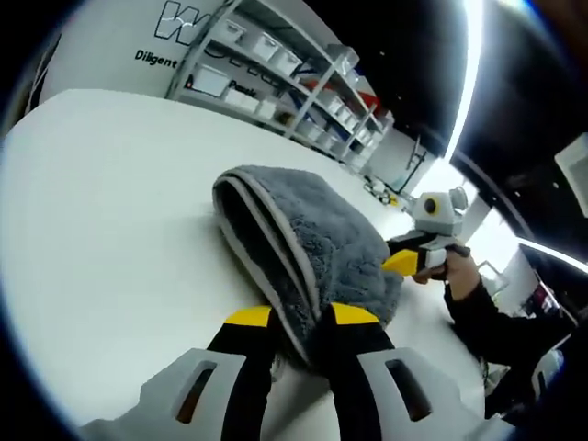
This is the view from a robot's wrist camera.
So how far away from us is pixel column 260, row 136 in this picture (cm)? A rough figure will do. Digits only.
66

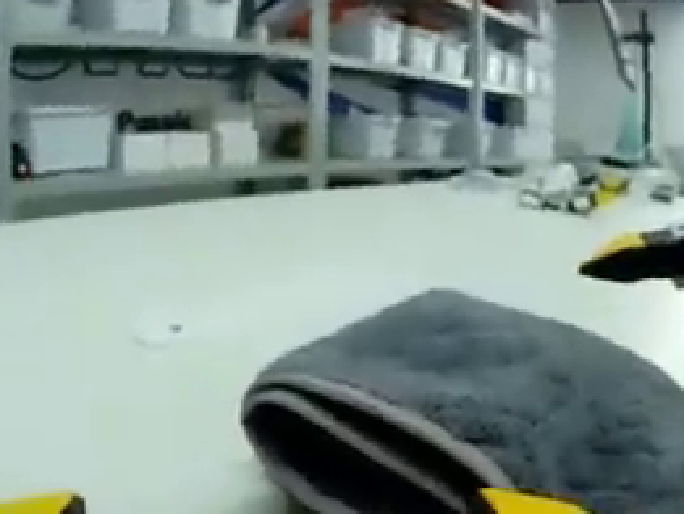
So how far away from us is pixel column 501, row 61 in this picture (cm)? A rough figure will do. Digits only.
395

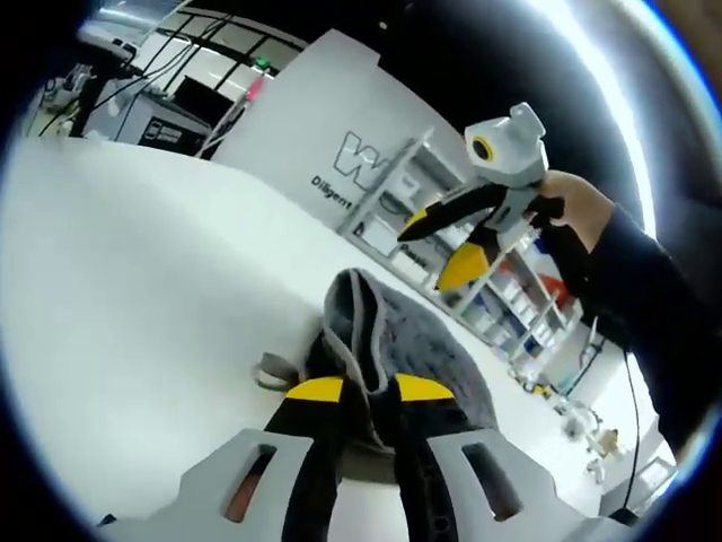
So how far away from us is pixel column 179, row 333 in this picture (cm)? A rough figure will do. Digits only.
10

